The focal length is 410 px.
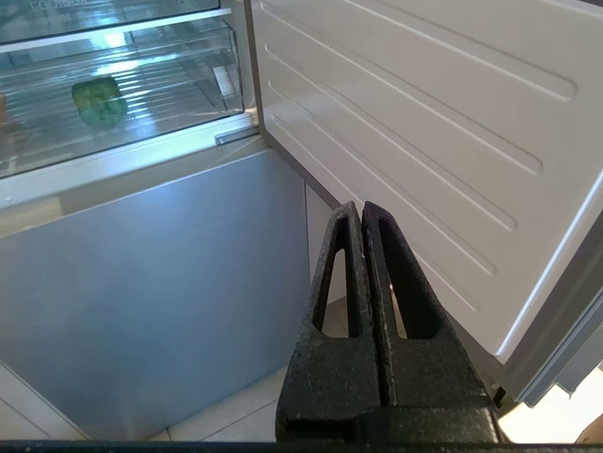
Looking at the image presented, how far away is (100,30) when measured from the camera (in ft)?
1.967

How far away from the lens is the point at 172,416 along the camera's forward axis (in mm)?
1144

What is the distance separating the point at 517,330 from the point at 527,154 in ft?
0.532

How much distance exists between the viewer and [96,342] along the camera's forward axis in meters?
0.837

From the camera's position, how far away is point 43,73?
59.4 centimetres

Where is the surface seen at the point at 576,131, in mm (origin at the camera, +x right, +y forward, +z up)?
(172, 245, 59)

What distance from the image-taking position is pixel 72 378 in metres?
0.869

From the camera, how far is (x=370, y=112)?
0.422 meters

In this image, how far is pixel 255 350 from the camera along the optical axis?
1.141 metres

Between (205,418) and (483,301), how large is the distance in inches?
41.41

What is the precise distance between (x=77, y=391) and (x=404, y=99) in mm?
909

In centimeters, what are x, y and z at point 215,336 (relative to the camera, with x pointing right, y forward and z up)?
(-21.0, 101.5, -26.9)

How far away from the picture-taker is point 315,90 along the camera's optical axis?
0.504 meters

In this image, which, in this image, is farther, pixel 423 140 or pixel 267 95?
pixel 267 95

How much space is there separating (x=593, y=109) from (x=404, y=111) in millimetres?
167

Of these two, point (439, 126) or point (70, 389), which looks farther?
point (70, 389)

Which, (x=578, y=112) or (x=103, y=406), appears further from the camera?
(x=103, y=406)

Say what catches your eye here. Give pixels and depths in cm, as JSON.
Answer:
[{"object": "green bell pepper", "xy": [99, 101], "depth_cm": 64.7}]
